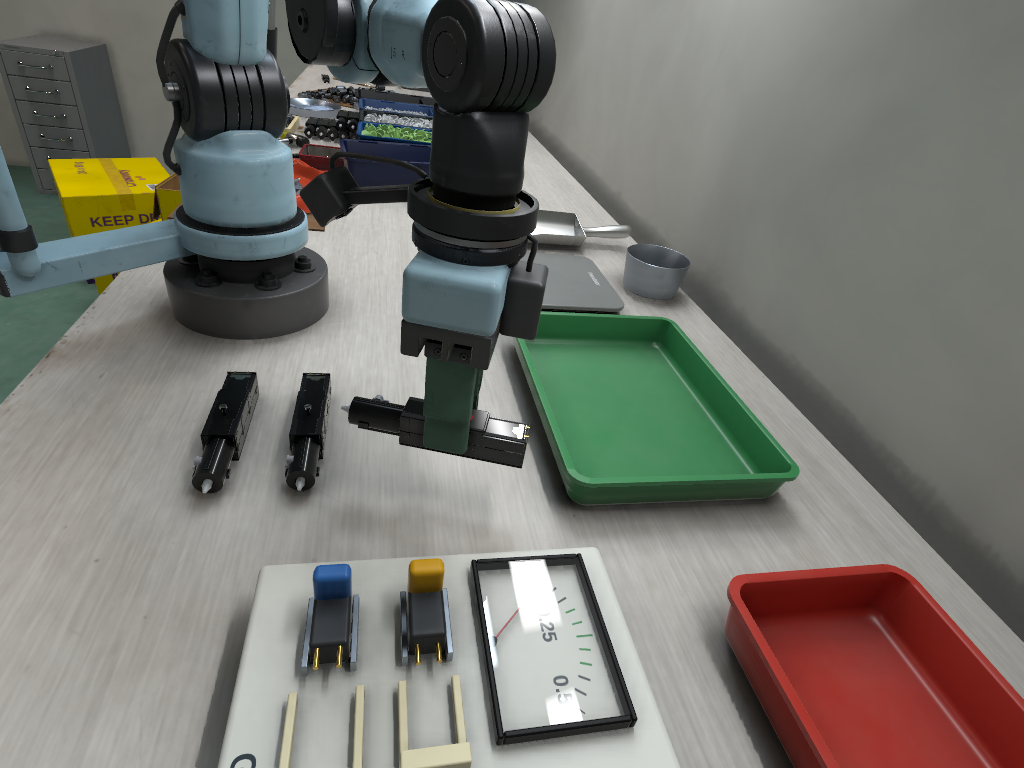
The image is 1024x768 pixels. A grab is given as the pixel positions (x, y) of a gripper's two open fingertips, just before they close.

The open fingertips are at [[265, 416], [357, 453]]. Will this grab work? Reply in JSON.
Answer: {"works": true}

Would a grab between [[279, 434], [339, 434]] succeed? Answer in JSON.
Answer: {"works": true}

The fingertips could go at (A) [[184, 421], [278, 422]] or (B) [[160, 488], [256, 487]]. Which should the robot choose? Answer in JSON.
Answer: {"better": "A", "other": "off_balance"}

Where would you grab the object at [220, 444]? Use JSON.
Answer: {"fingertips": [[195, 435], [259, 435]]}

